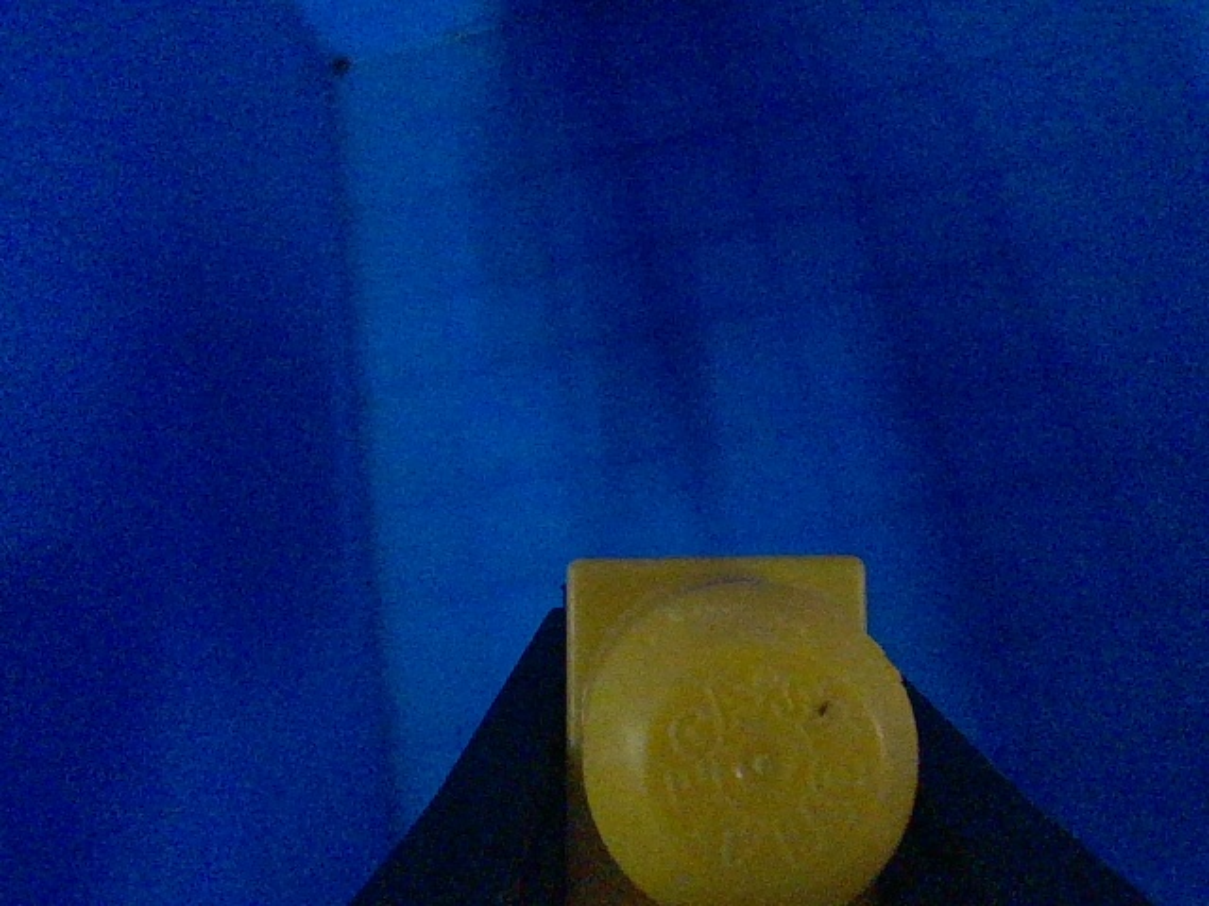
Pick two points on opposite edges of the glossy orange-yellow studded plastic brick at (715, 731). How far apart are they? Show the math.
Actual size ≈ 3.1 cm
Edges: (567, 731), (915, 731)
Size in pixels = 915 − 567 = 348 px
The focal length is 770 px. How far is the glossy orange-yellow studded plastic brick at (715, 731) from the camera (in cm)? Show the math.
Depth = focal length × actual size ÷ size in pixels = 770 × 3.1 ÷ 348 = 6.9 cm
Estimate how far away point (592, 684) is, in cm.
6.9
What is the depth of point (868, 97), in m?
0.238
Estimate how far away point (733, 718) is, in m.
0.067
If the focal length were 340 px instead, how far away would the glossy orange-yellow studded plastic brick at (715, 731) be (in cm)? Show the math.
Depth = focal length × actual size ÷ size in pixels = 340 × 3.1 ÷ 348 = 3.0 cm
